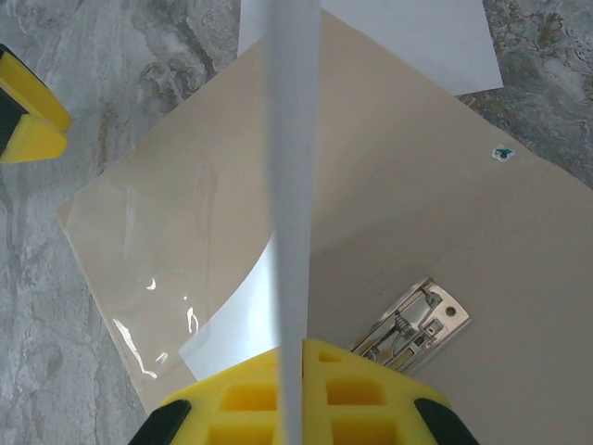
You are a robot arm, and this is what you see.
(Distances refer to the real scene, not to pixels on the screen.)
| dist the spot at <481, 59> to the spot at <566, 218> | 13.2 centimetres. |
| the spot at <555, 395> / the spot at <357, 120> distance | 21.1 centimetres. |
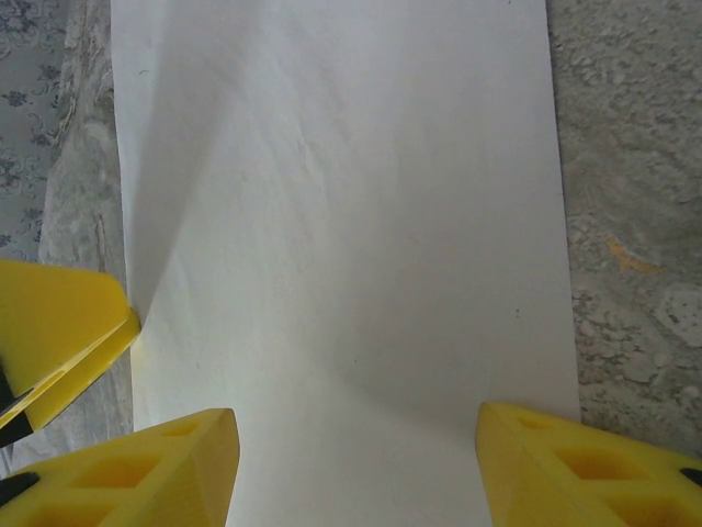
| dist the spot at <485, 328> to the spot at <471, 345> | 0.5 centimetres. |
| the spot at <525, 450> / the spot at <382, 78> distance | 9.4 centimetres. |
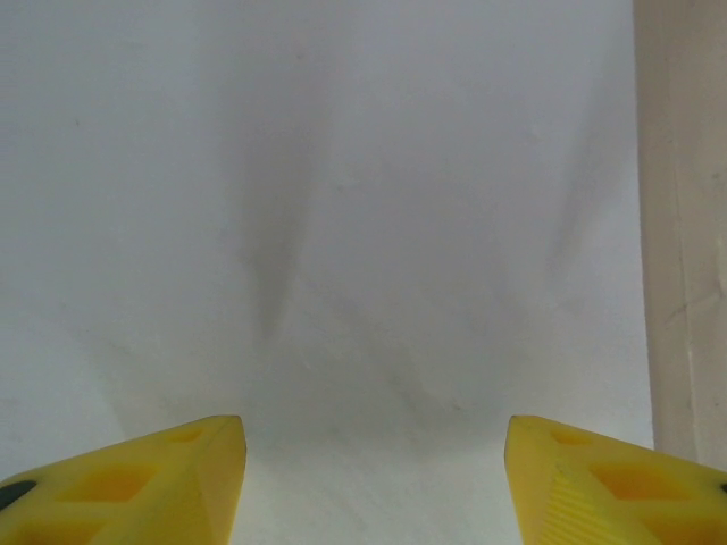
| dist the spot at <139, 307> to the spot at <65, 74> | 4.8 centimetres. |
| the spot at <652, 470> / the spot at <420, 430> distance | 4.8 centimetres. |
